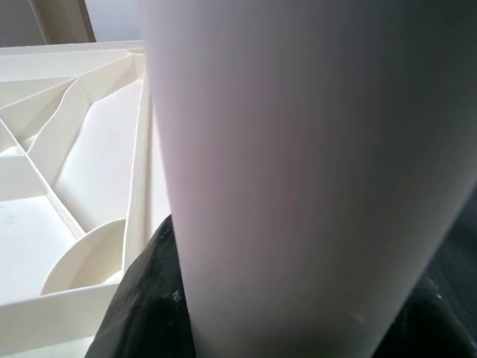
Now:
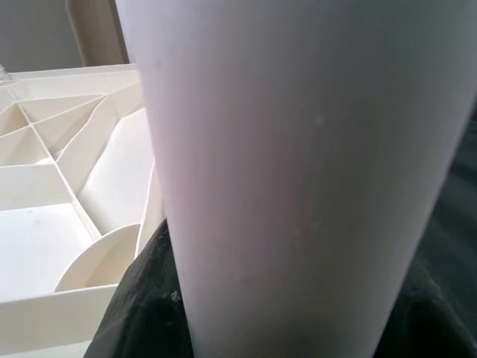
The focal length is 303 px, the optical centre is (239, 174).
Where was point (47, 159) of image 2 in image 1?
[14, 149]
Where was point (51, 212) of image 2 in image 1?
[25, 206]
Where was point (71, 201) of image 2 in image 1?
[46, 193]
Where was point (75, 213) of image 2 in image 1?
[52, 207]
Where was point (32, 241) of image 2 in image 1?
[7, 239]
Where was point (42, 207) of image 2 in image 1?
[15, 202]
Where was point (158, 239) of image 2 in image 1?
on the gripper
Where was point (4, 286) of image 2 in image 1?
out of view
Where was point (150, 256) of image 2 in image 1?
on the gripper
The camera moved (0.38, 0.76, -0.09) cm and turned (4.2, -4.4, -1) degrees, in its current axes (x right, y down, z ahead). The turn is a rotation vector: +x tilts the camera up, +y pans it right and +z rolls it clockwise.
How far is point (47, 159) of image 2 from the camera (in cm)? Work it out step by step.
Same point in image 1: (14, 149)
Lens distortion: small
Corrected for the turn = (14, 149) rotated by (-4.2, 4.4, 1) degrees = (49, 168)
Shift in y = 168 - 159 = 9 px, too small to triangulate
Depth by eye ≈ 25.9 cm
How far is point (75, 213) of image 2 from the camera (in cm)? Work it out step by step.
Same point in image 1: (52, 207)
Lens distortion: small
Corrected for the turn = (52, 207) rotated by (-4.2, 4.4, 1) degrees = (80, 225)
Shift in y = 225 - 213 = 12 px
Pixels from centre = 225 - 174 = 51 px
Depth = (focal length · move down - pixels from centre · move ahead) / shift = (303 · 0.76 - 51 · (-0.09)) / 12 = (230.28 - (-4.59)) / 12 = 234.87 / 12 = 19.6 cm
